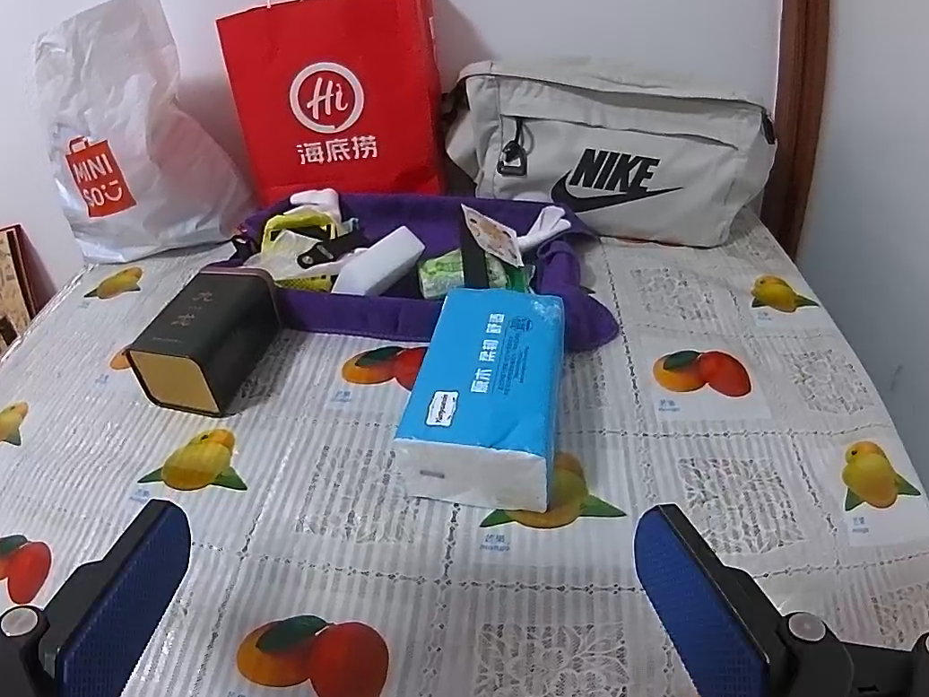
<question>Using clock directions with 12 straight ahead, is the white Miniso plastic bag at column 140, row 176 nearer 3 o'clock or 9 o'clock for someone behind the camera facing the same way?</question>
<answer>9 o'clock</answer>
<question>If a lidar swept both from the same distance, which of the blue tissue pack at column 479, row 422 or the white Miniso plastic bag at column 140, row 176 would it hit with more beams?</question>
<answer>the white Miniso plastic bag</answer>
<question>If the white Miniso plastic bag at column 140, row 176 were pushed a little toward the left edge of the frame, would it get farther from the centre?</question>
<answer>yes</answer>
